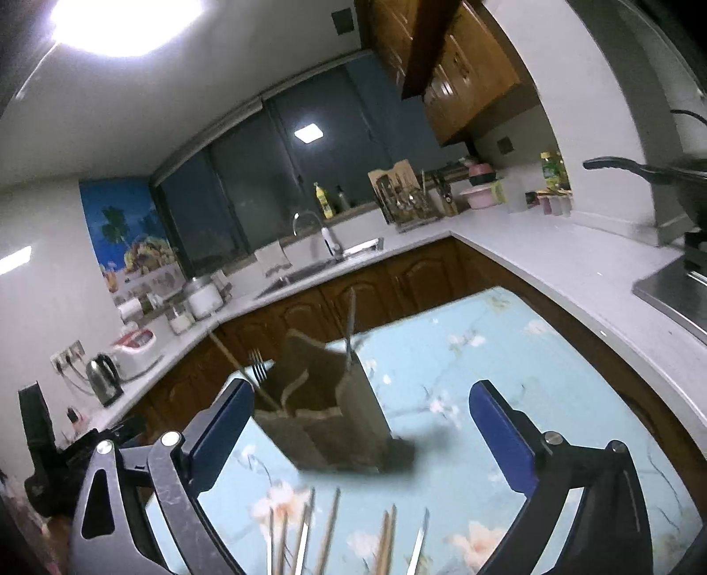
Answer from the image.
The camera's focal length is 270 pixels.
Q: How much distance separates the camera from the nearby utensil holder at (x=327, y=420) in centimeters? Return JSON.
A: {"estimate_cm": 26.6}
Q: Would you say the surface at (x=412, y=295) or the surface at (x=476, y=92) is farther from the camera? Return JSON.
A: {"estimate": "surface at (x=412, y=295)"}
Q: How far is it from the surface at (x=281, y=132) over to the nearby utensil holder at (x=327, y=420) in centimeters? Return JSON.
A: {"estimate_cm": 215.6}
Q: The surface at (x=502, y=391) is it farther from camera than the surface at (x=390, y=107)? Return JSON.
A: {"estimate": false}
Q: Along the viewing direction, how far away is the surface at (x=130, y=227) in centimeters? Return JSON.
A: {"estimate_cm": 158.7}
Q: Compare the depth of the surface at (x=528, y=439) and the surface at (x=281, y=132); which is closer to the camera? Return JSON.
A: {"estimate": "surface at (x=528, y=439)"}
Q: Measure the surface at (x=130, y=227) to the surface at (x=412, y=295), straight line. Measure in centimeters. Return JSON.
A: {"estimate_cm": 224.4}
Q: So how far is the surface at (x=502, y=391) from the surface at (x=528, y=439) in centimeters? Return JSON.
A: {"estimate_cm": 31.1}
